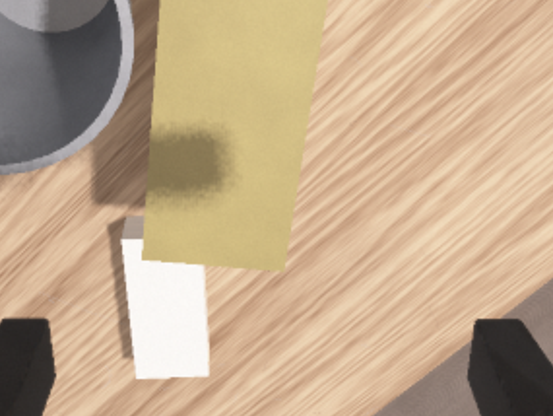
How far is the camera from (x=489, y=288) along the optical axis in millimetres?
348

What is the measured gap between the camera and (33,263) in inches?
12.93

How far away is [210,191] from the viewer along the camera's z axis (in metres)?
0.25

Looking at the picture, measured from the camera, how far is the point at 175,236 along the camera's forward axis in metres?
0.26

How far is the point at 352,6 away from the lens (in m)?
0.28

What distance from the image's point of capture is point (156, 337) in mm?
328

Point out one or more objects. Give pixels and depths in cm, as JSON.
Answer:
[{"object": "block", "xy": [239, 32], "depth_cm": 22.5}]

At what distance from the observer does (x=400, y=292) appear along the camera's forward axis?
13.64 inches
